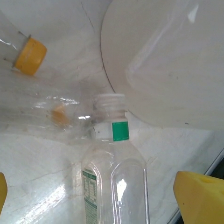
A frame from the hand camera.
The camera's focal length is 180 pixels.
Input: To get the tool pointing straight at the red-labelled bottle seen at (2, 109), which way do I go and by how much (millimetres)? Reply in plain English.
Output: Slide 67 mm left and 12 mm up.
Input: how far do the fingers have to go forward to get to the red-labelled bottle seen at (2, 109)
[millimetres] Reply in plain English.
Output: Approx. 60 mm.
